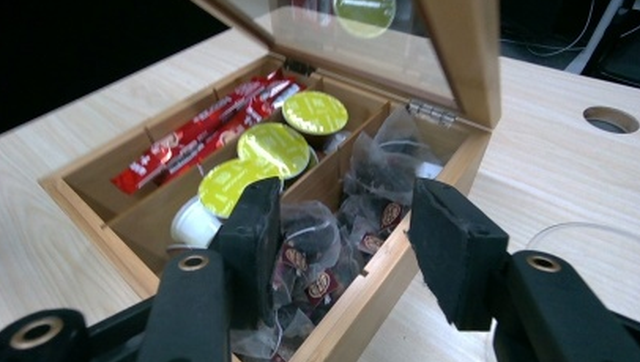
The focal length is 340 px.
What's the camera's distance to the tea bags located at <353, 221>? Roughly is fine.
~24 cm
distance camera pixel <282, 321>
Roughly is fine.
~19 cm
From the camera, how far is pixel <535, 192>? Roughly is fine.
~30 cm
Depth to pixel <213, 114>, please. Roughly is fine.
~27 cm
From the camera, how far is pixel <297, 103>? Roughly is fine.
~28 cm
